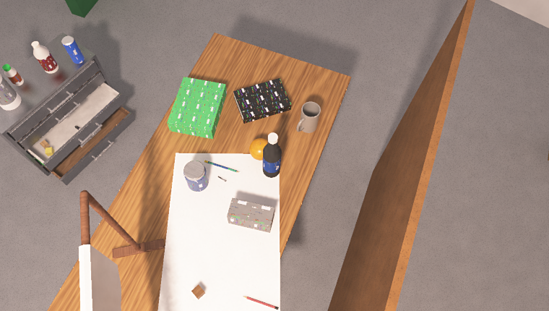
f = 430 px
From the camera's point of view, how much farther is pixel (476, 74) than the mug at (308, 121) (feet)? Roughly is fine. Tell me briefly. -> Approximately 4 feet.
How far away from the viewer does the bottle at (271, 157) sit (feet)? Roughly is fine. Tell me briefly. -> 4 feet or so.
Work out how far the box at (251, 215) is from the camera's viewpoint. Give it in feet. Roughly is fine. Tell me briefly. -> It's about 4 feet away.
What's the range from the camera to pixel (271, 146) (feet)? Roughly is fine. Tell me briefly. -> I'd say 4 feet.
